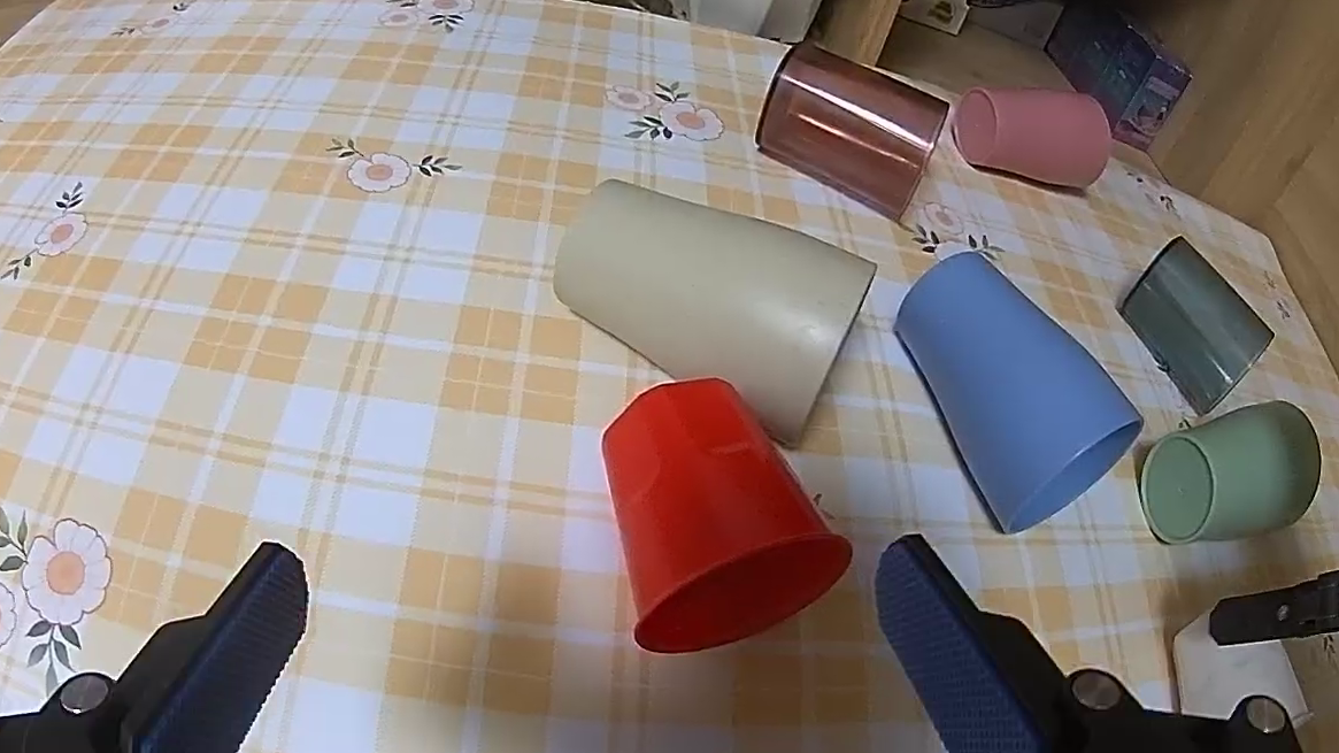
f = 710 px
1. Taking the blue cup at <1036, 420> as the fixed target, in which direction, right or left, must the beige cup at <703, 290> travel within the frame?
Right
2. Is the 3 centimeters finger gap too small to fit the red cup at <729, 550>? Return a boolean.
True
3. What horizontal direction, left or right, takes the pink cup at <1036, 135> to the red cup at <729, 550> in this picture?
Left
